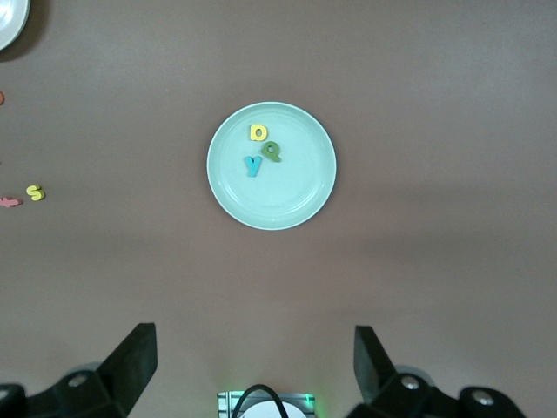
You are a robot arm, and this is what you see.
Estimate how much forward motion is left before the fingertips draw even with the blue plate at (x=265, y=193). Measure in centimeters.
Approximately 39.6 centimeters.
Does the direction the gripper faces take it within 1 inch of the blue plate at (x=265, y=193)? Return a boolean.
False
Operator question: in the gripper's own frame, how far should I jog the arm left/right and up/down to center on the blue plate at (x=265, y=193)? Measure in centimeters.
1.0 centimeters to the left, 4.1 centimeters up.
